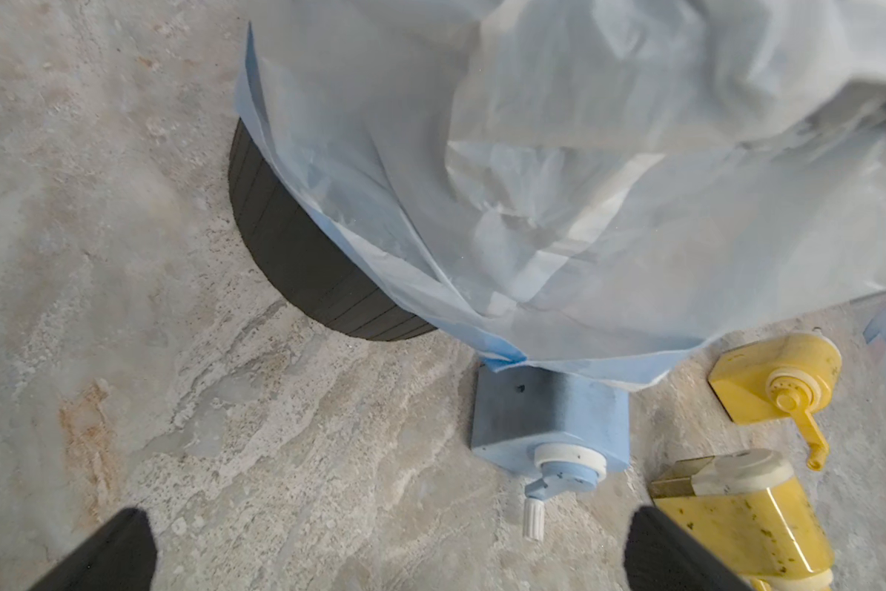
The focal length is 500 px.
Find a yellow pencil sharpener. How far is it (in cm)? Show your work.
Position in the image: (775, 378)
Endpoints: (766, 420), (819, 334)
Apparent size = √((819 − 766)² + (420 − 334)²) = 101 px
True size ≈ 8.2 cm
Distance from the camera = focal length × true size ÷ apparent size = 500 × 8.2 ÷ 101 = 40.6 cm
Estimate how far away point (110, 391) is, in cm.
22.1
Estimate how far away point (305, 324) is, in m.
0.28
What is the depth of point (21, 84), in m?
0.26
